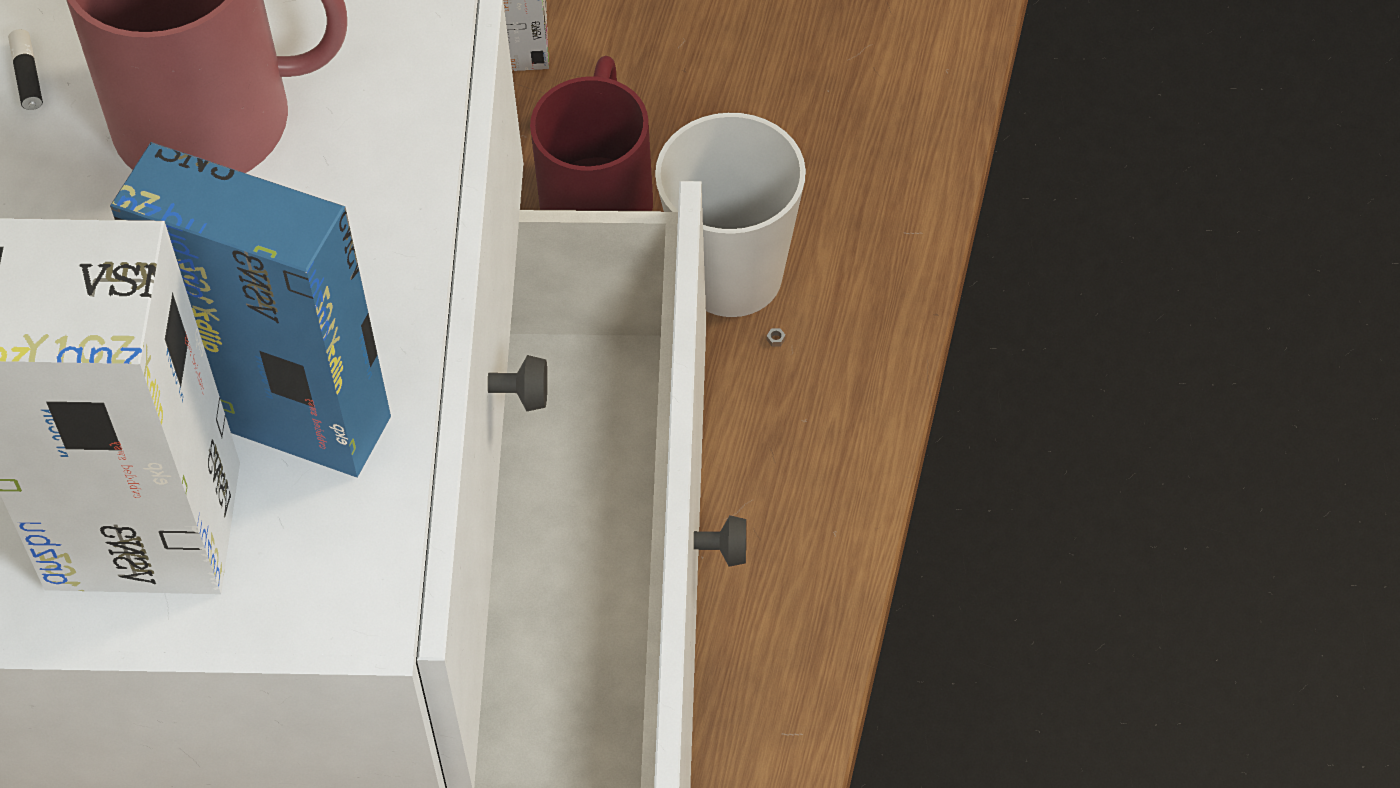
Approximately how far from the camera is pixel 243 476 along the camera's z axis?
1.247m

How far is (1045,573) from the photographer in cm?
250.9

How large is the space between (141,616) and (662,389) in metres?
0.375

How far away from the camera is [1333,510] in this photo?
2.537 meters

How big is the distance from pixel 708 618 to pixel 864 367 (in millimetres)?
190

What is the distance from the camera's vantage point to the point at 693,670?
152.0cm

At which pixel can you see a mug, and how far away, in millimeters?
[592, 138], 1715 millimeters

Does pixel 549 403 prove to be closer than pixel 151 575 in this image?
No

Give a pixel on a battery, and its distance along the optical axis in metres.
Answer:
(25, 69), 1.360 metres

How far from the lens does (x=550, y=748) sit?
1510mm

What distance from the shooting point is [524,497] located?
1593 millimetres

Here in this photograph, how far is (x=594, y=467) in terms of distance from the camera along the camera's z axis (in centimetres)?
160.3

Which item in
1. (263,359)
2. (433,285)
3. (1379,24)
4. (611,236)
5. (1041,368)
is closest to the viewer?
(263,359)

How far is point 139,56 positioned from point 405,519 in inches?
9.42

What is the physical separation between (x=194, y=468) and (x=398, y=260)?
0.190m

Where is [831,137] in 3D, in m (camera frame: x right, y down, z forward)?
(0.082, -0.160, 1.741)

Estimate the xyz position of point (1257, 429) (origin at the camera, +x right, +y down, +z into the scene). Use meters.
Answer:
(0.515, 0.033, 2.584)

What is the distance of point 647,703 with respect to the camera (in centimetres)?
139.7
